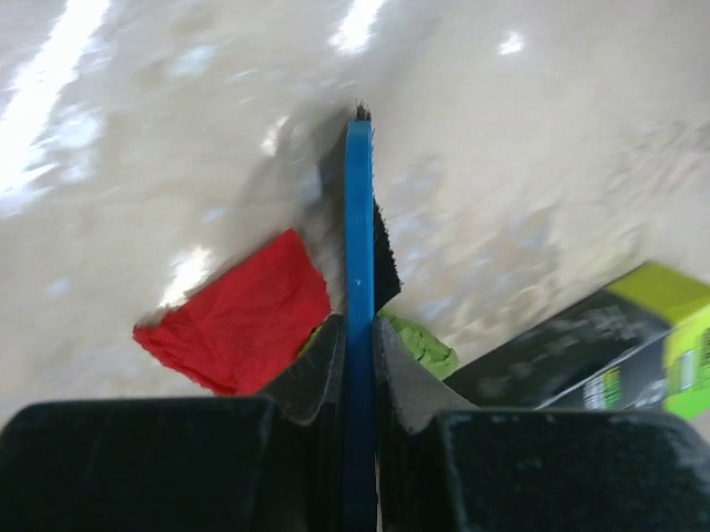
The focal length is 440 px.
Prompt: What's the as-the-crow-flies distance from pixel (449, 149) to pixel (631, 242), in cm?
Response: approx. 16 centimeters

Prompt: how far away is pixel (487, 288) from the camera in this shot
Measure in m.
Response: approx. 0.26 meters

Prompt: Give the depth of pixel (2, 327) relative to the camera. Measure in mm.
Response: approx. 180 millimeters

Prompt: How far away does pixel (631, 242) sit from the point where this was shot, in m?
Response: approx. 0.29 meters

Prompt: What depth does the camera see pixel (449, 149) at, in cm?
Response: approx. 22 centimeters

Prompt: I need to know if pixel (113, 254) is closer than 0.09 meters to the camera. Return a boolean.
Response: false

